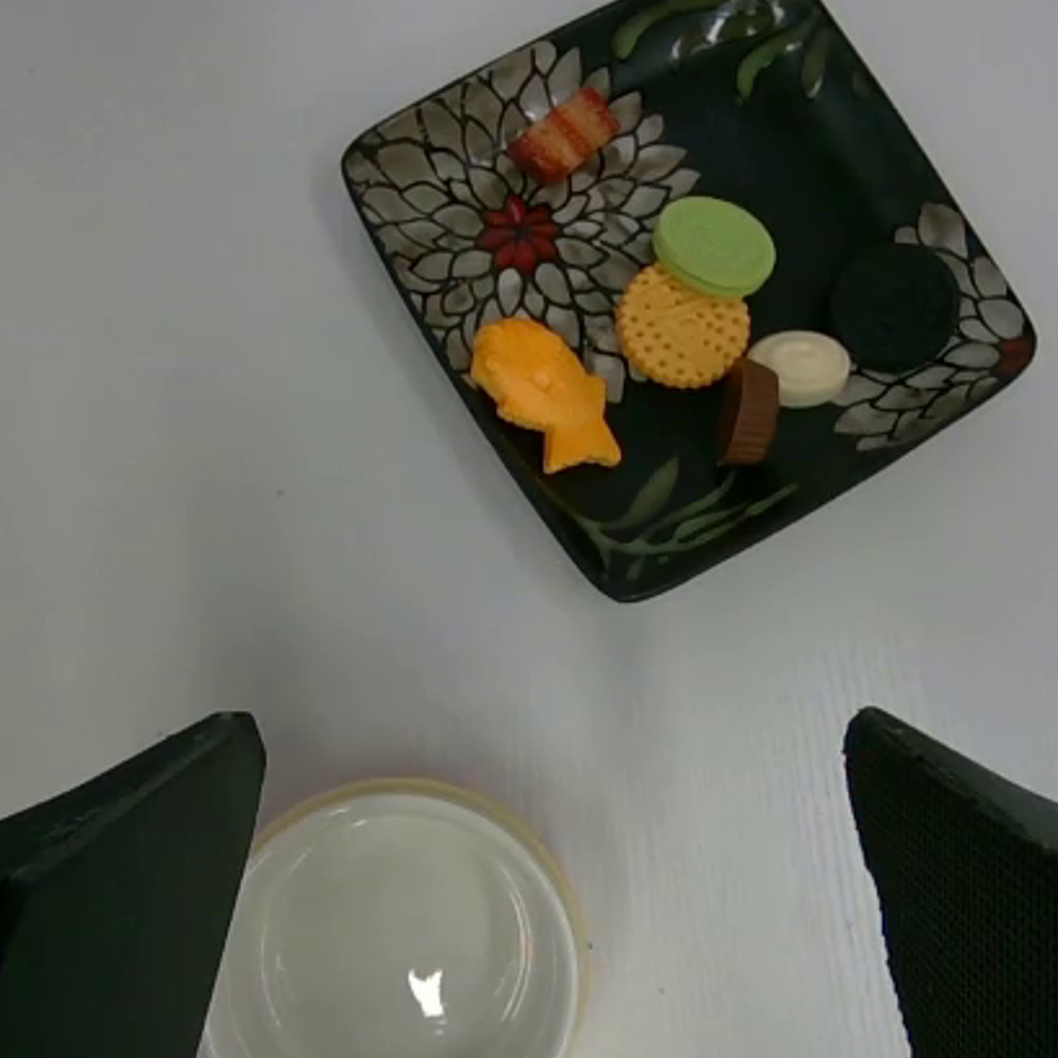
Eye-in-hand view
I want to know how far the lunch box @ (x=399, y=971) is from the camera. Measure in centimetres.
33.1
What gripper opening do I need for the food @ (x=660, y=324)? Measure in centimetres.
4.8
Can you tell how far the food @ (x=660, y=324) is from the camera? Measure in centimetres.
35.7
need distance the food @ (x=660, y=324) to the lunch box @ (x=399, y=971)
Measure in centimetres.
23.8
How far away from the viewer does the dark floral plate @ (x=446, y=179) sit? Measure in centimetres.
35.9
